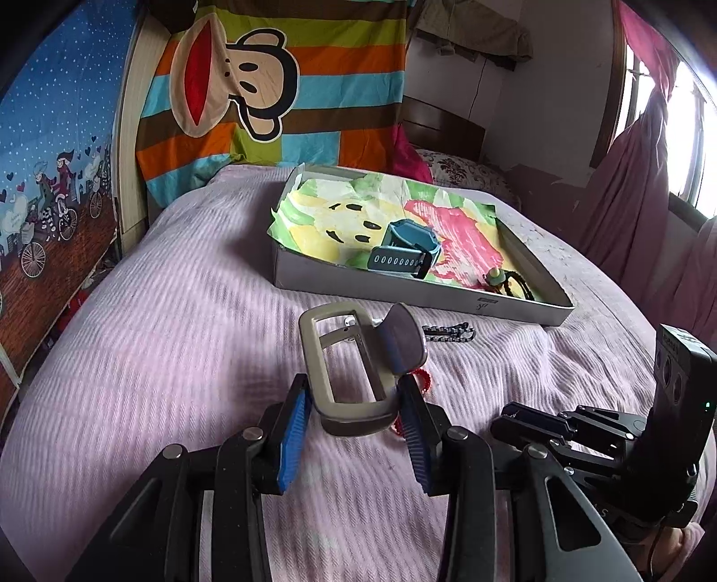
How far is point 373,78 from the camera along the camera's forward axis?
3.410 feet

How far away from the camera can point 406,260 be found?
0.196 metres

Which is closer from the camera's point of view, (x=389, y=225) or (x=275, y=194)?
(x=389, y=225)

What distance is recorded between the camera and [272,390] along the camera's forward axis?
13.1 cm

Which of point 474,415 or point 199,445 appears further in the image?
point 474,415

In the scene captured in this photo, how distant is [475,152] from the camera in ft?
4.821

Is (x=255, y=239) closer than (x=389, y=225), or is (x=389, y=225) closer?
(x=255, y=239)

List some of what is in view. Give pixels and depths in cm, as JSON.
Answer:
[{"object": "bedspread", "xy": [157, 340], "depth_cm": 11.4}]

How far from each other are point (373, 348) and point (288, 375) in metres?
0.049

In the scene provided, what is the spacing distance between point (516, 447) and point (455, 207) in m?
0.376

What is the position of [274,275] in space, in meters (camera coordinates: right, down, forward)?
(-0.061, -0.028, 0.203)

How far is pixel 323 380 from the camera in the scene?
114 mm

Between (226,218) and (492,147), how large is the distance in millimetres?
1847

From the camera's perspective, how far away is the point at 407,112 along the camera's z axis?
1.273m

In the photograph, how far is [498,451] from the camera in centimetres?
7.2

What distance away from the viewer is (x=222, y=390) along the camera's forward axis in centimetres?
11.6

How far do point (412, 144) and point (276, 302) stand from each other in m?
1.596

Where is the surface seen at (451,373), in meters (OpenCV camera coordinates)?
(0.068, 0.043, 0.182)
